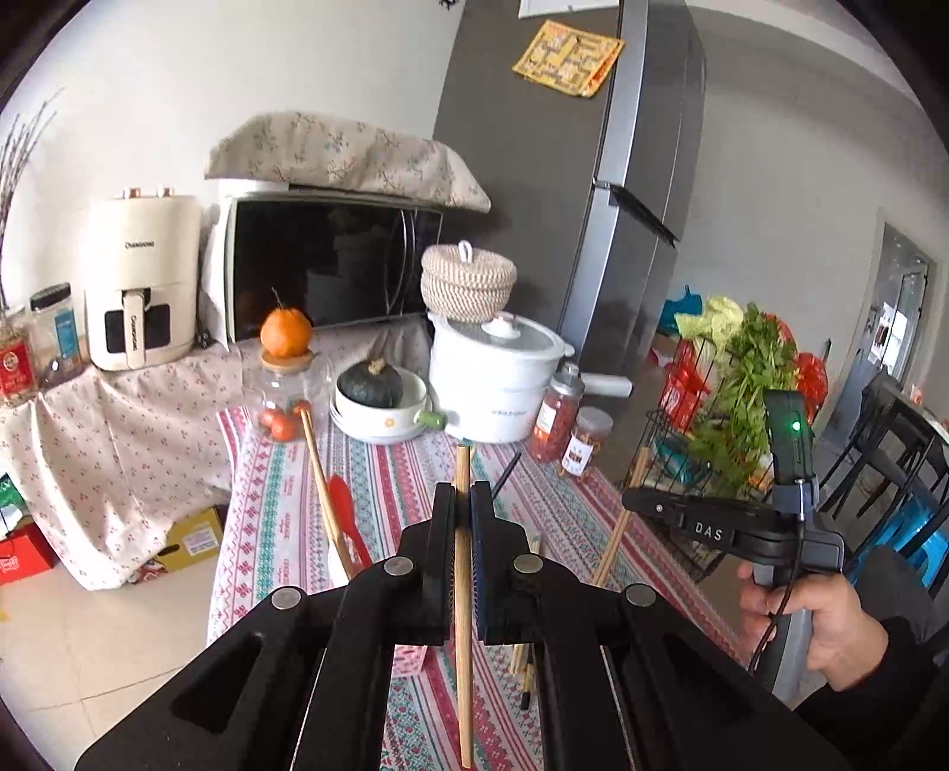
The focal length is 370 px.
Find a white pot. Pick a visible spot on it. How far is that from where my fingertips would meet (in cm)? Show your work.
Where the fingertips would meet: at (463, 495), depth ≈ 13.1 cm
White pot: at (489, 373), depth ≈ 56.5 cm
Forward = object depth - fingertip depth = 56.5 - 13.1 = 43.4 cm
Right of the fingertips ≈ 4.0 cm
Down from the fingertips ≈ -7.7 cm
Straight-line distance = √(forward² + right² + down²) = √(43.4² + 4.0² + (-7.7)²) = 44.3 cm
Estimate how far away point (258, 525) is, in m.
0.382
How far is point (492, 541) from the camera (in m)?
0.090
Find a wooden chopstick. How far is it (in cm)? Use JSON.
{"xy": [331, 525], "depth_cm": 25.2}
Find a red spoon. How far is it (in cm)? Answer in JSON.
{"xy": [341, 496], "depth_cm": 26.6}
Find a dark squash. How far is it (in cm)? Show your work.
Location: (373, 384)
Edges: (337, 383), (402, 383)
Apparent size = 402 - 337 = 65 px
True size ≈ 10.7 cm
Distance = focal length × true size / apparent size = 370 × 10.7 / 65 = 60.9 cm
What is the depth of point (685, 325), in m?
0.510
